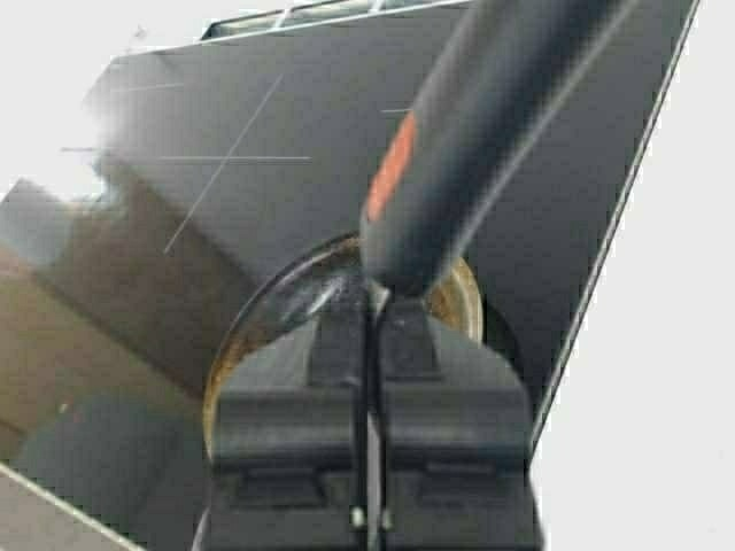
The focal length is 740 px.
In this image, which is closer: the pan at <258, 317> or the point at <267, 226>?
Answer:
pan at <258, 317>
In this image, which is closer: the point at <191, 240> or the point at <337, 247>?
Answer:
point at <337, 247>
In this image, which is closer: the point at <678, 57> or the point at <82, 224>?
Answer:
point at <678, 57>
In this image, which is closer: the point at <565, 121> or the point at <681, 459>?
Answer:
point at <681, 459>
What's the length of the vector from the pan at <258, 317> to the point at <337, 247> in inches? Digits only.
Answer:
2.9
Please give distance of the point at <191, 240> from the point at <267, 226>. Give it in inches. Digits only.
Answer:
3.4
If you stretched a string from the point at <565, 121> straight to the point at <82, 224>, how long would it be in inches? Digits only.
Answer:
20.2
